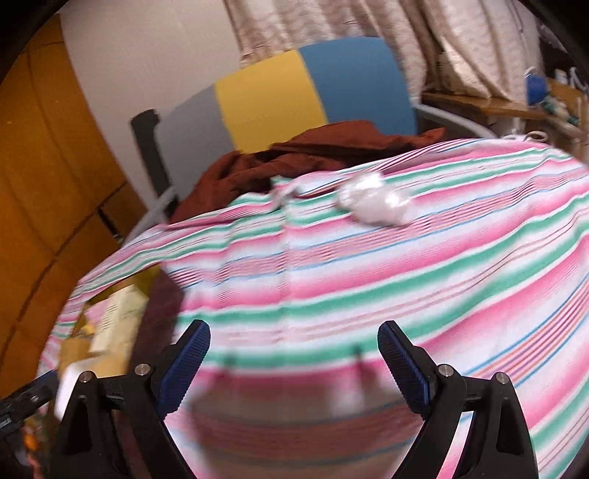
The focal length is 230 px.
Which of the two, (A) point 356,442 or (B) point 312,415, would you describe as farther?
(B) point 312,415

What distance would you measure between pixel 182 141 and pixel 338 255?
0.95 m

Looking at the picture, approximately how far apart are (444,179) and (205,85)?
3.787 ft

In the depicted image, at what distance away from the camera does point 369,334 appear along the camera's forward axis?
0.513 ft

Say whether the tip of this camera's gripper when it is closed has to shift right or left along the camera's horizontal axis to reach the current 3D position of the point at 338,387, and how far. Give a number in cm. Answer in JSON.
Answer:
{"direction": "right", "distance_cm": 2.9}

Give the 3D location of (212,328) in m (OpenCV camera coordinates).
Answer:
(-0.081, 0.071, 0.208)

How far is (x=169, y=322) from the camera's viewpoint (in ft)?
0.72

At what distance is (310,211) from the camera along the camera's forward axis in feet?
0.99

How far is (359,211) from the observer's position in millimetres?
243

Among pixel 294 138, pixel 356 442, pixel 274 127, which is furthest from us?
pixel 274 127

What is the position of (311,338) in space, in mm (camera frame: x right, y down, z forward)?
(14, 64, 169)

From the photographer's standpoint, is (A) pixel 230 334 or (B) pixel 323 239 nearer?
(A) pixel 230 334

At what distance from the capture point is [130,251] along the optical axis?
0.48 meters

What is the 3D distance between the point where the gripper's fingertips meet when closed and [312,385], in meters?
0.06

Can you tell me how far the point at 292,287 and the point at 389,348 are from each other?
0.13 metres

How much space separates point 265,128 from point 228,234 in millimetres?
630

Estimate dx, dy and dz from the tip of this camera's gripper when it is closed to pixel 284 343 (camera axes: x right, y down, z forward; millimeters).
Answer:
(-9, 32, 44)

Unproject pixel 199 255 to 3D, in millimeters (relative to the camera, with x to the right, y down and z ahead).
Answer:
(-142, -2, 322)

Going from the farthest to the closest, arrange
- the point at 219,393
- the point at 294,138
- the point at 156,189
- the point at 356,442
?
the point at 156,189
the point at 294,138
the point at 219,393
the point at 356,442

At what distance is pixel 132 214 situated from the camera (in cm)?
115.1

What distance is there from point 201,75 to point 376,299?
1.25 metres

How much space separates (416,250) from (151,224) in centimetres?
88.7

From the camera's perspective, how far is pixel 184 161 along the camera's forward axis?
86.7cm

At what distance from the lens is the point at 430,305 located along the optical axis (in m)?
0.15

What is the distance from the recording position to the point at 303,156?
46.5cm

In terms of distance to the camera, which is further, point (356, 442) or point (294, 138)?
point (294, 138)

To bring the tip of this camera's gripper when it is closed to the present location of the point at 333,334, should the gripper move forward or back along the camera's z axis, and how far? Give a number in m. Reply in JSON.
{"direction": "forward", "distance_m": 0.037}
